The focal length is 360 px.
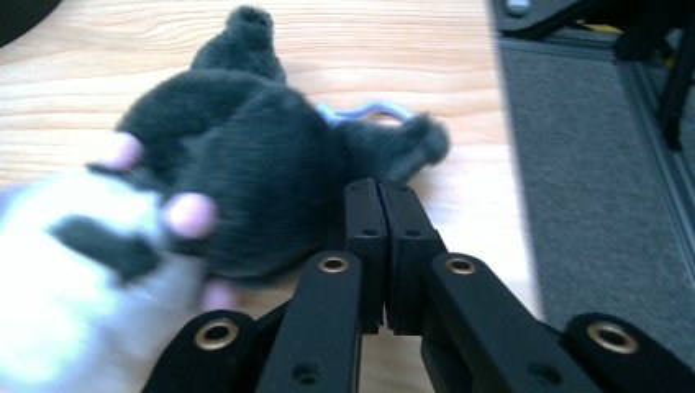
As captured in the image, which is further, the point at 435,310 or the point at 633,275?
the point at 633,275

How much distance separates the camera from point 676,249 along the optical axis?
2.453ft

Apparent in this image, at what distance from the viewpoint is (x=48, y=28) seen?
0.193m

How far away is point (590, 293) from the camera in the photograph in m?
0.707

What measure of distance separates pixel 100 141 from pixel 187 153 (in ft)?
0.246

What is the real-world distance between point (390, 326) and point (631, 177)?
1.016 metres

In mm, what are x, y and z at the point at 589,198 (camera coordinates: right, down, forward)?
(560, 3, 813)

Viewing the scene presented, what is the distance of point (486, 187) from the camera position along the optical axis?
133 millimetres

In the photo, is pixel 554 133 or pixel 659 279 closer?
pixel 659 279

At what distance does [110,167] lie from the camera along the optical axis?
102mm

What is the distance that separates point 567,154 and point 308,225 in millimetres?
968

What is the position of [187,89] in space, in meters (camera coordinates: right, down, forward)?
(-0.047, -0.032, 0.105)

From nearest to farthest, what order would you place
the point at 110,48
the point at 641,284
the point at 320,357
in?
the point at 320,357, the point at 110,48, the point at 641,284

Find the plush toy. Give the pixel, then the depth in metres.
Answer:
(205, 172), 0.099 metres

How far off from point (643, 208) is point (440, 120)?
2.975 ft

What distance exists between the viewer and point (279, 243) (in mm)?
91

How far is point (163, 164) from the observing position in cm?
10.6

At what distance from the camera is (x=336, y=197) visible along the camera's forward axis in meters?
0.100
